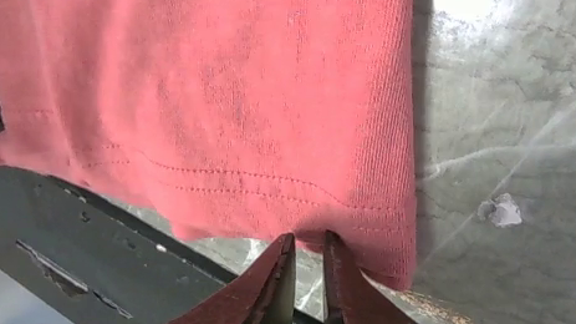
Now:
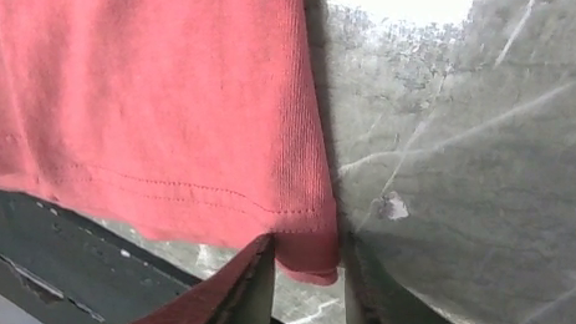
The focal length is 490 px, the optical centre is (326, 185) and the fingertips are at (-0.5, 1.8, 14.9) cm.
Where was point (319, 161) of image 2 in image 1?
[407, 152]
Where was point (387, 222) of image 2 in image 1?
[492, 229]
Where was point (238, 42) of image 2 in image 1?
[324, 6]
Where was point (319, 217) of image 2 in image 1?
[400, 217]
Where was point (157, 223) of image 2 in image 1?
[193, 216]
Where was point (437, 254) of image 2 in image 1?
[552, 269]
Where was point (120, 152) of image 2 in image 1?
[154, 134]
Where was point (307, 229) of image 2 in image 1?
[386, 229]
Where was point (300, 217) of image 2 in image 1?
[379, 215]
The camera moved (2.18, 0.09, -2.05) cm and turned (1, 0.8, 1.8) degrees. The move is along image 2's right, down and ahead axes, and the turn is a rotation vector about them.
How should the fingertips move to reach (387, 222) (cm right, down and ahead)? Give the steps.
Same point in image 1: (492, 229)
Lens distortion: small
Without the rotation = (492, 229) rotated by (-1, -0.8, -1.8) degrees = (486, 232)
Parallax in x = 486 - 387 = 99 px
Pixels from centre = 486 - 326 = 160 px
Depth = (focal length * move right - pixels from centre * move ahead) / parallax = (490 * 2.18 - 160 * (-2.05)) / 99 = (1068.2 - (-328)) / 99 = 1396.2 / 99 = 14.1 cm
Right of the camera = (x - centre x) * depth / focal length = (387 - 326) * 14.1 / 490 = 1.8 cm
Down from the camera = (y - centre y) * depth / focal length = (222 - 185) * 14.1 / 490 = 1.1 cm
Offset = (right, down, depth) - fingertips = (1.8, 1.1, 14.1) - (-0.5, 1.8, 14.9) = (2.3, -0.7, -0.8) cm
Would closing now pinch that exact spot? maybe
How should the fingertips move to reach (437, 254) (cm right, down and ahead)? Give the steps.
Same point in image 1: (552, 269)
Lens distortion: small
Without the rotation = (552, 269) rotated by (-1, -0.8, -1.8) degrees = (547, 270)
Parallax in x = 547 - 437 = 110 px
Pixels from centre = 547 - 326 = 221 px
Depth = (focal length * move right - pixels from centre * move ahead) / parallax = (490 * 2.18 - 221 * (-2.05)) / 110 = (1068.2 - (-453.05)) / 110 = 1521.25 / 110 = 13.8 cm
Right of the camera = (x - centre x) * depth / focal length = (437 - 326) * 13.8 / 490 = 3.1 cm
Down from the camera = (y - centre y) * depth / focal length = (254 - 185) * 13.8 / 490 = 1.9 cm
Offset = (right, down, depth) - fingertips = (3.1, 1.9, 13.8) - (-0.5, 1.8, 14.9) = (3.6, 0.1, -1.1) cm
Would closing now pinch that exact spot? maybe
